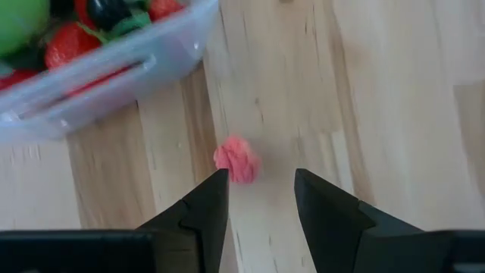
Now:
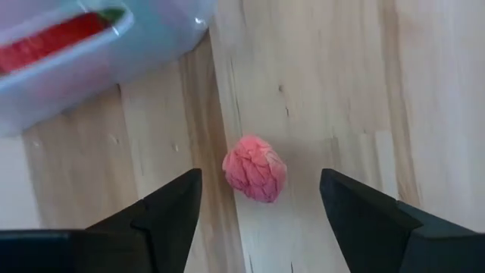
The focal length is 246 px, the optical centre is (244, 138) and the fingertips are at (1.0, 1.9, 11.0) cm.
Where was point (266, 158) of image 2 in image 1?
[244, 150]
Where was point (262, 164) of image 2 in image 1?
[241, 154]
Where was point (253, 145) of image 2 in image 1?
[235, 141]
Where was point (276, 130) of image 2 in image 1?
[253, 131]
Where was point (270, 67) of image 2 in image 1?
[248, 85]
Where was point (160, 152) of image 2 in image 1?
[167, 150]
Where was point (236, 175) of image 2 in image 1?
[223, 163]
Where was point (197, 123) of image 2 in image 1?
[194, 126]
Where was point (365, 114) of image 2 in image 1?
[323, 119]
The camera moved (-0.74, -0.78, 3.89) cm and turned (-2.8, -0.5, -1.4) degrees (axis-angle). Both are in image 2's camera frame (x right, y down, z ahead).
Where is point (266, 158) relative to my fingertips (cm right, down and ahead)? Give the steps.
Same point in image 1: (244, 150)
Lens distortion: small
With the camera's turn undone = (244, 150) rotated by (2.8, 0.5, 1.4) degrees = (246, 138)
Shift in x = 246 - 266 = -20 px
Pixels from centre = 246 - 244 = 2 px
Depth = (focal length · move right - pixels from centre · move ahead) / shift = (246 · (-0.74) - 2 · 3.89) / (-20) = (-182.04 - 7.78) / (-20) = -189.82 / (-20) = 9.5 cm
Right of the camera = (x - centre x) · depth / focal length = (266 - 244) · 9.5 / 246 = 0.8 cm
Down from the camera = (y - centre y) · depth / focal length = (158 - 138) · 9.5 / 246 = 0.8 cm
From the fingertips = (right, down, depth) - fingertips = (0.8, 0.8, 9.5) - (1.0, 1.9, 11.0) = (-0.2, -1.1, -1.5) cm
Would the fingertips close on that exact spot? maybe
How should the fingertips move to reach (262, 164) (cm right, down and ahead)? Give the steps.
Same point in image 1: (241, 154)
Lens distortion: small
With the camera's turn undone = (241, 154) rotated by (2.8, 0.5, 1.4) degrees = (243, 142)
Shift in y = 142 - 164 = -22 px
Pixels from centre = 142 - 138 = 4 px
Depth = (focal length · move down - pixels from centre · move ahead) / shift = (246 · (-0.78) - 4 · 3.89) / (-22) = (-191.88 - 15.56) / (-22) = -207.44 / (-22) = 9.4 cm
Right of the camera = (x - centre x) · depth / focal length = (262 - 244) · 9.4 / 246 = 0.7 cm
Down from the camera = (y - centre y) · depth / focal length = (164 - 138) · 9.4 / 246 = 1.0 cm
From the fingertips = (right, down, depth) - fingertips = (0.7, 1.0, 9.4) - (1.0, 1.9, 11.0) = (-0.3, -0.9, -1.6) cm
Would the fingertips close on that exact spot? maybe
